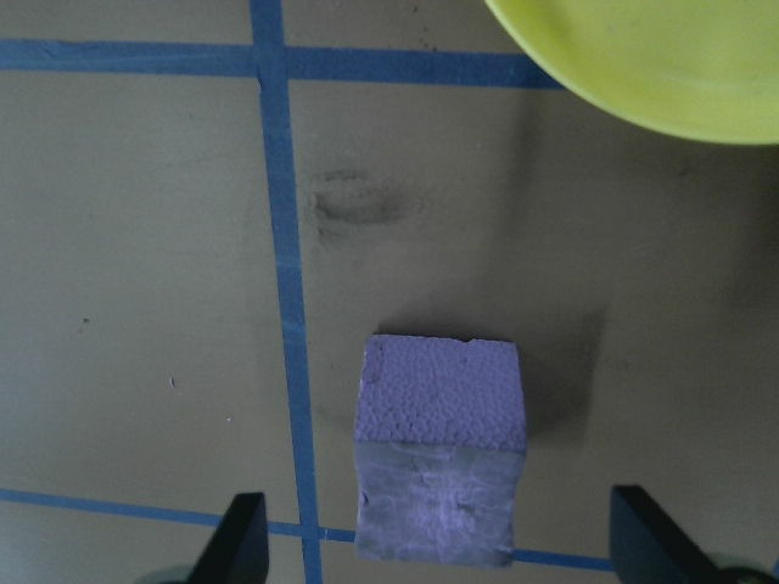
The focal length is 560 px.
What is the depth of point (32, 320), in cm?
24.7
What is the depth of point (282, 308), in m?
0.229
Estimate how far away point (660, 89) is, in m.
0.162
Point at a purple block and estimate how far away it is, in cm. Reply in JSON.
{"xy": [444, 462], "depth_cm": 18.0}
